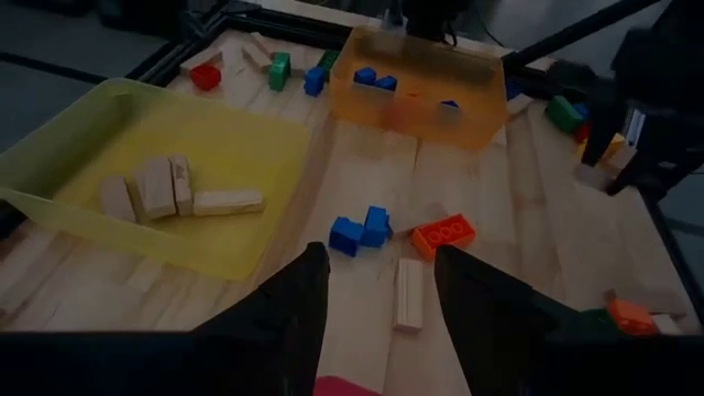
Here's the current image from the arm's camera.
the spot at pixel (127,97) depth value (centimetres)	43.8
the spot at pixel (525,198) or the spot at pixel (61,133) farther away	spot at pixel (525,198)
the spot at pixel (294,50)/the spot at pixel (625,319) farther from lens	spot at pixel (294,50)
the spot at pixel (45,179) depth (centimetres)	37.0
camera range to the spot at pixel (113,210) (centimetres)	36.2
Euclidean the spot at pixel (113,210)–the spot at pixel (625,319) (centimetres)	52.3
straight-line distance the spot at pixel (45,179) to the spot at pixel (525,198) (centimetres)	56.5
